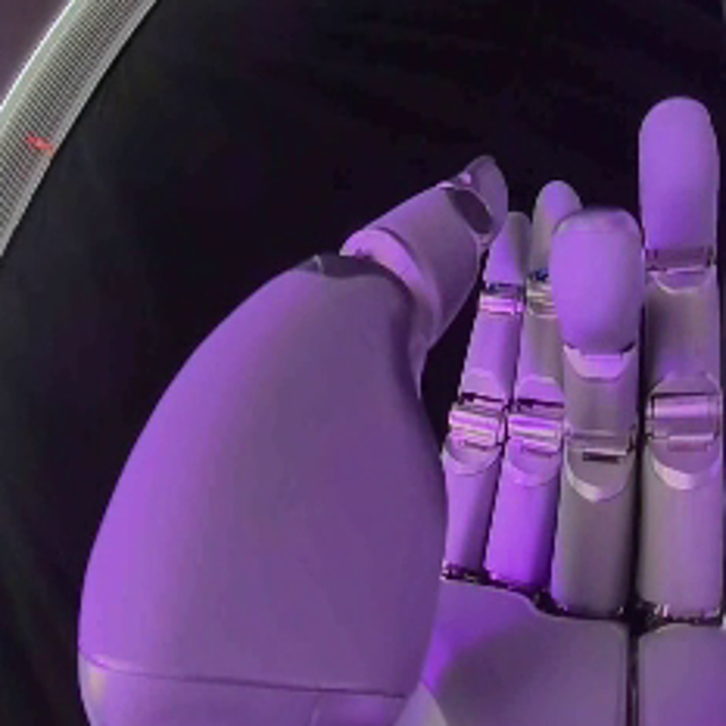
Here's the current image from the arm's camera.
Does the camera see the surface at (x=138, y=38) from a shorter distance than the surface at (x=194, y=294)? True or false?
False
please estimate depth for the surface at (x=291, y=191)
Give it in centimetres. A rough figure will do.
77
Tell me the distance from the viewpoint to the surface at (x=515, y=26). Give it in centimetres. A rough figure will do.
71
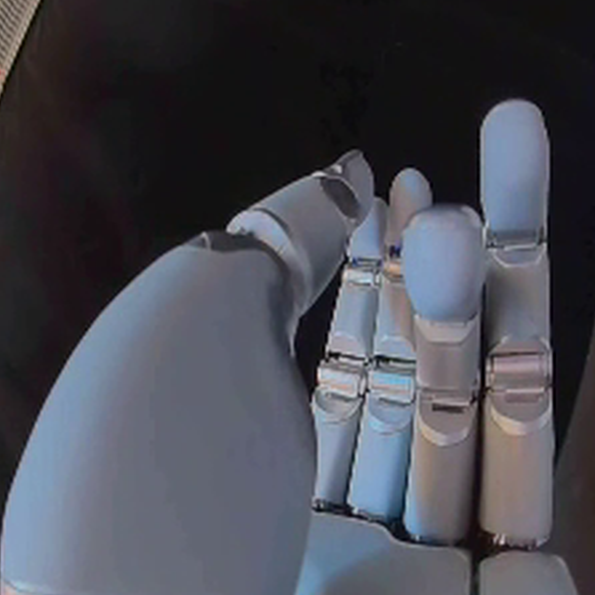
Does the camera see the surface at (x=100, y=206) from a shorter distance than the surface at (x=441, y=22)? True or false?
False
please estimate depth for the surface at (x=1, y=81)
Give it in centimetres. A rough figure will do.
101
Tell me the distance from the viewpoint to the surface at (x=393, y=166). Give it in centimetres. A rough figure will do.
55
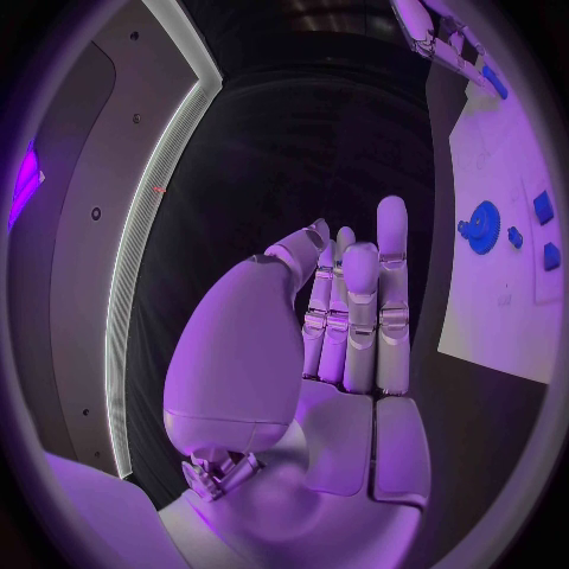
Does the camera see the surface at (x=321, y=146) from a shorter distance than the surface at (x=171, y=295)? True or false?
True
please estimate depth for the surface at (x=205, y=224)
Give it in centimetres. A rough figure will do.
81
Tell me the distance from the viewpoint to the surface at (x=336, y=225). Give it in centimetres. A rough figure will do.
55
